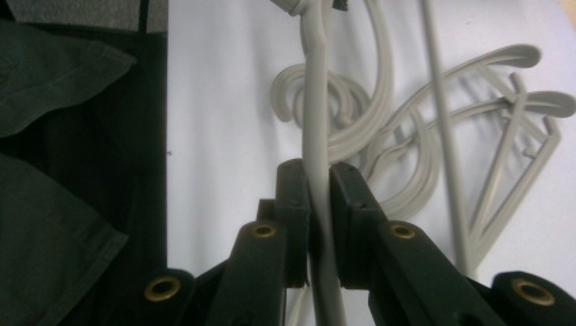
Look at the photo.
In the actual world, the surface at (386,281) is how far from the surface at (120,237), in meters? Roughly 0.238 meters.
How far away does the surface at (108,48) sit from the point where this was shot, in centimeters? It's roughly 30.0 centimeters from the lens.
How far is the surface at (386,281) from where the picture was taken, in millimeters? It's about 63 millimeters away.
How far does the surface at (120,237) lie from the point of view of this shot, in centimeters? It's 23.9 centimeters away.
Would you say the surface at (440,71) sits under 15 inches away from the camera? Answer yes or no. yes
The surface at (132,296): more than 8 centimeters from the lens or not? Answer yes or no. no
